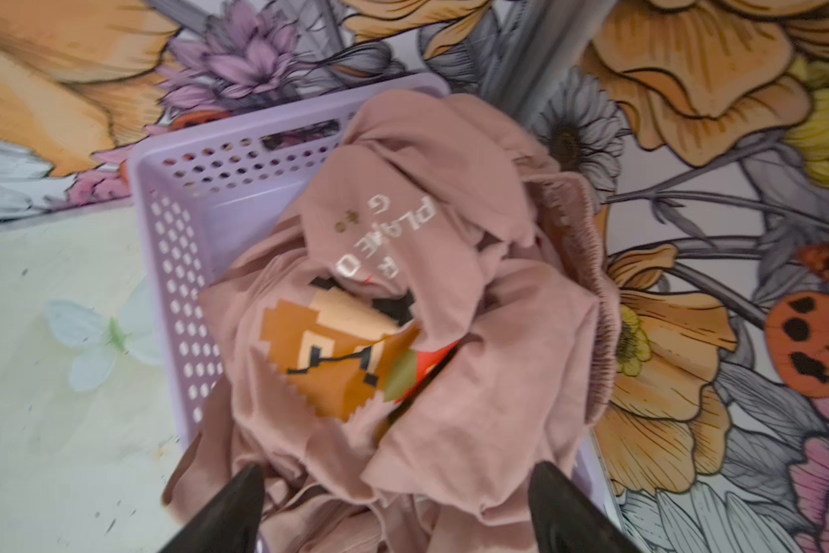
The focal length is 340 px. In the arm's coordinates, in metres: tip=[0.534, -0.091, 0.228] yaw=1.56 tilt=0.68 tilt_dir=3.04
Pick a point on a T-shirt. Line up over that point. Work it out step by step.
T-shirt: at (337, 356)
Where the gripper would land: (381, 414)
Error right in the picture ≈ -0.027 m
Error up in the picture ≈ 0.034 m
Picture right, in the arm's axes = (cos(yaw), sin(yaw)) = (cos(1.56), sin(1.56)) = (0.011, 1.000)
Picture up, in the arm's axes = (-sin(yaw), cos(yaw)) = (-1.000, 0.011)
Move = error right · picture right + error up · picture up = -0.027 · (0.011, 1.000) + 0.034 · (-1.000, 0.011) = (-0.034, -0.027) m
Goal = tip + move = (0.534, -0.091) + (-0.034, -0.027) = (0.500, -0.118) m
Length of the move = √((-0.034)² + (-0.027)²) = 0.043 m
Already lined up (within 0.02 m)? 0.043 ≥ 0.02, so no
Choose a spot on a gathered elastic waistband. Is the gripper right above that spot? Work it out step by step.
Gathered elastic waistband: at (589, 262)
Where the gripper would land: (381, 414)
Error right in the picture ≈ 0.139 m
Error up in the picture ≈ 0.090 m
Picture right, in the arm's axes = (cos(yaw), sin(yaw)) = (cos(1.56), sin(1.56)) = (0.011, 1.000)
Picture up, in the arm's axes = (-sin(yaw), cos(yaw)) = (-1.000, 0.011)
Move = error right · picture right + error up · picture up = 0.139 · (0.011, 1.000) + 0.090 · (-1.000, 0.011) = (-0.088, 0.140) m
Goal = tip + move = (0.534, -0.091) + (-0.088, 0.140) = (0.446, 0.049) m
Length of the move = √((-0.088)² + 0.140²) = 0.165 m
Lined up (within 0.02 m)? 0.165 ≥ 0.02, so no
